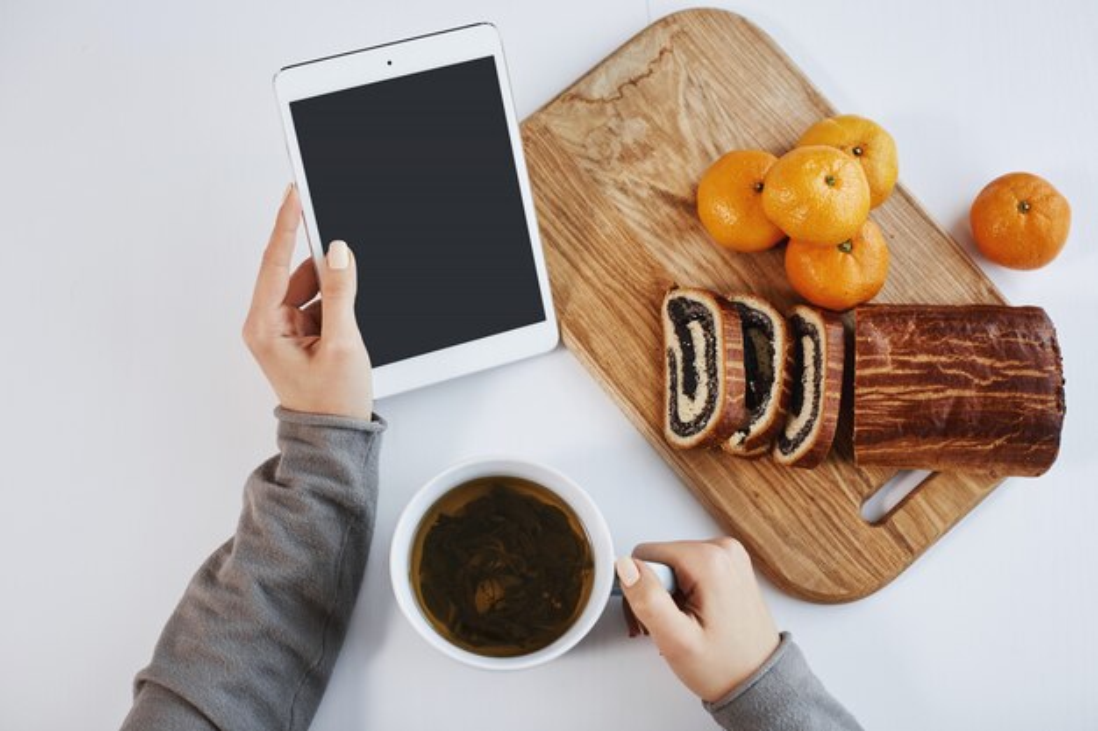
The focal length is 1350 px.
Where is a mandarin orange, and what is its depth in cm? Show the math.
Pixel: (816, 195)
Opposite edges: (763, 181), (869, 207)
Apparent size = √((869 - 763)² + (207 - 181)²) = 109 px
Real size ≈ 6.2 cm
Distance from the camera = focal length × real size / apparent size = 1350 × 6.2 / 109 = 76.8 cm
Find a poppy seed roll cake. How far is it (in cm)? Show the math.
Pixel: (762, 376)
Opposite edges: (756, 456), (763, 300)
Apparent size = √((763 - 756)² + (456 - 300)²) = 156 px
Real size ≈ 9.5 cm
Distance from the camera = focal length × real size / apparent size = 1350 × 9.5 / 156 = 82.2 cm
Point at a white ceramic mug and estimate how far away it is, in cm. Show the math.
Pixel: (548, 482)
Opposite edges: (393, 546), (670, 574)
Apparent size = √((670 - 393)² + (574 - 546)²) = 278 px
Real size ≈ 14.9 cm
Distance from the camera = focal length × real size / apparent size = 1350 × 14.9 / 278 = 72.4 cm
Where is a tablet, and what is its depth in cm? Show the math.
Pixel: (421, 200)
Opposite edges: (376, 49), (477, 369)
Apparent size = √((477 - 376)² + (369 - 49)²) = 336 px
Real size ≈ 19.9 cm
Distance from the camera = focal length × real size / apparent size = 1350 × 19.9 / 336 = 80.0 cm
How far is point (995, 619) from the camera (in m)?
0.83
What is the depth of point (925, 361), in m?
0.79
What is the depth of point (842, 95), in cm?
88.6
